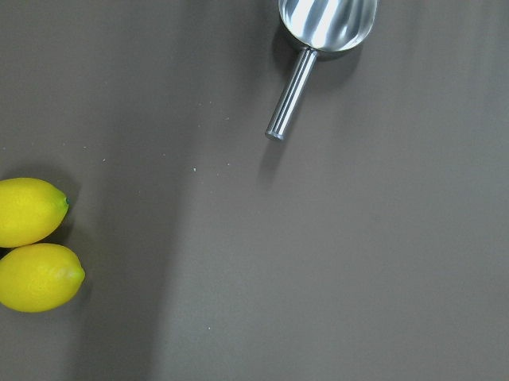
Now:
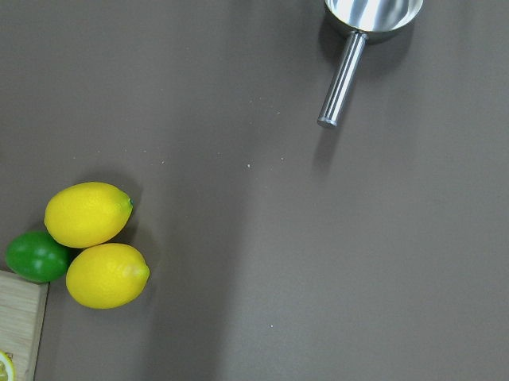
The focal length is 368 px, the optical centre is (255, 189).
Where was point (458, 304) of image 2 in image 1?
[382, 309]
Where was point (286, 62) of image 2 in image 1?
[238, 67]
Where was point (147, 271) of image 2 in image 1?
[82, 273]
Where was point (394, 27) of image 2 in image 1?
[343, 47]
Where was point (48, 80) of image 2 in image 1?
out of view
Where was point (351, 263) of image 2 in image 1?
[289, 270]
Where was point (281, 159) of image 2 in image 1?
[227, 165]
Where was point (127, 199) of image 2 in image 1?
[63, 198]
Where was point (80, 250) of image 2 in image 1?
[8, 250]
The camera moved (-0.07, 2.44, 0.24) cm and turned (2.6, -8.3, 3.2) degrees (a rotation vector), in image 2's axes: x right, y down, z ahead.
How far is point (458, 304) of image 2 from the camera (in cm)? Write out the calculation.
In image 1: (382, 309)
Lens distortion: small
Corrected for the turn = (382, 309) rotated by (-2.6, 8.3, -3.2) degrees = (456, 327)
Disparity in y = 327 - 304 = 23 px
Pixels from centre = 327 - 189 = 138 px
Depth = (focal length * move down - pixels from centre * move ahead) / disparity = (368 * 2.44 - 138 * 0.24) / 23 = (897.92 - 33.12) / 23 = 864.8 / 23 = 37.6 cm
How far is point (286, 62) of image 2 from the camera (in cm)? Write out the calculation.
In image 1: (238, 67)
Lens distortion: small
Corrected for the turn = (238, 67) rotated by (-2.6, 8.3, -3.2) degrees = (285, 85)
Disparity in y = 85 - 62 = 23 px
Pixels from centre = 85 - 189 = -104 px
Depth = (focal length * move down - pixels from centre * move ahead) / disparity = (368 * 2.44 - (-104) * 0.24) / 23 = (897.92 - (-24.96)) / 23 = 922.88 / 23 = 40.1 cm
